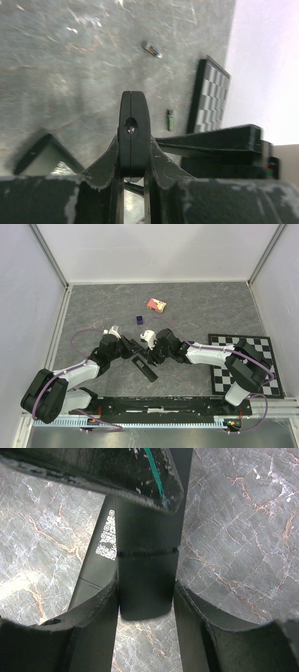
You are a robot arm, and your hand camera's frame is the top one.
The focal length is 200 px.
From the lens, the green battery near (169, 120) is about 0.376 m away.
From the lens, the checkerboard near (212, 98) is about 0.554 m away.
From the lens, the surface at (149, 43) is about 0.280 m away.
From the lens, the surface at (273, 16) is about 0.667 m away.
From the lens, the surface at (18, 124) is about 0.145 m away.
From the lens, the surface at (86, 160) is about 0.214 m away.
